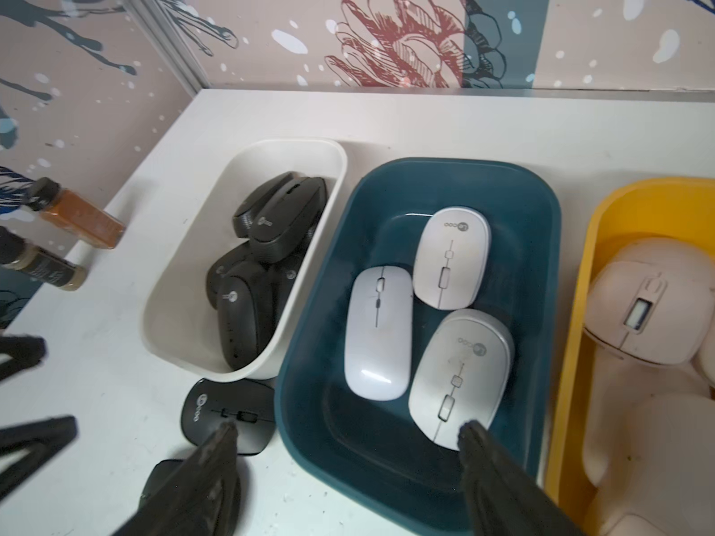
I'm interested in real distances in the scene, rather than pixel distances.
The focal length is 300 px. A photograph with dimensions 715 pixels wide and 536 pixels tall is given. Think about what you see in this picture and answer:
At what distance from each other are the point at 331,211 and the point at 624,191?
21.6 cm

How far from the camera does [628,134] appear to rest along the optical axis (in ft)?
1.00

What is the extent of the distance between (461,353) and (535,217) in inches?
4.61

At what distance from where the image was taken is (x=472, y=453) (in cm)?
8.6

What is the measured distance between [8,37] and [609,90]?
805 mm

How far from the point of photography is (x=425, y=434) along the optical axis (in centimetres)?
22.3

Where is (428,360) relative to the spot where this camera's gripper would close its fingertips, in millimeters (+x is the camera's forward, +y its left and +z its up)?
(136, -56, -16)

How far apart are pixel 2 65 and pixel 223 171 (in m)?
0.39

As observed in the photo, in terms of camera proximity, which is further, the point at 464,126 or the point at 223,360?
the point at 464,126

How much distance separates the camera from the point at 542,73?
376mm

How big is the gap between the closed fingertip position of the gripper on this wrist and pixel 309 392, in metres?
0.15

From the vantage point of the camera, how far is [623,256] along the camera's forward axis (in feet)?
0.70

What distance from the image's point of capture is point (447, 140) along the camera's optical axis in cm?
36.5

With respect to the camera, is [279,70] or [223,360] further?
[279,70]

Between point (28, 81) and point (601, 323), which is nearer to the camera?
point (601, 323)

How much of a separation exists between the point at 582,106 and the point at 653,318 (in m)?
0.25

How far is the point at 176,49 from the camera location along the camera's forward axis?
579 millimetres

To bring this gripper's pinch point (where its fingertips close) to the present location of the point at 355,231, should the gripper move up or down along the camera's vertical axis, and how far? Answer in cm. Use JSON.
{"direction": "up", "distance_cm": 8.2}

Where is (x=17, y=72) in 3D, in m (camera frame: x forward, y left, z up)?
(0.424, 0.503, 0.269)

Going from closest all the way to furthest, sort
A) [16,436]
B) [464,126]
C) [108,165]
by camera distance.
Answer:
[16,436]
[464,126]
[108,165]

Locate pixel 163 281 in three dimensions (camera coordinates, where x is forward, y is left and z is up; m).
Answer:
(0.300, 0.198, -0.012)

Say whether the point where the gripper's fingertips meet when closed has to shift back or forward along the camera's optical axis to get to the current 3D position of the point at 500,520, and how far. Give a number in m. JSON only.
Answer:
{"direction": "back", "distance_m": 0.021}

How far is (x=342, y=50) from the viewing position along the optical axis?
1.516ft

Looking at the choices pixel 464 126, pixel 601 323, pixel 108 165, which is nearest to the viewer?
pixel 601 323

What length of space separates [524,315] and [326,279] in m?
0.16

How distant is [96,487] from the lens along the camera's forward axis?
28.8cm

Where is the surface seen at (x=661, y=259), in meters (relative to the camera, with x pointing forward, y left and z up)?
(0.200, -0.196, 0.005)
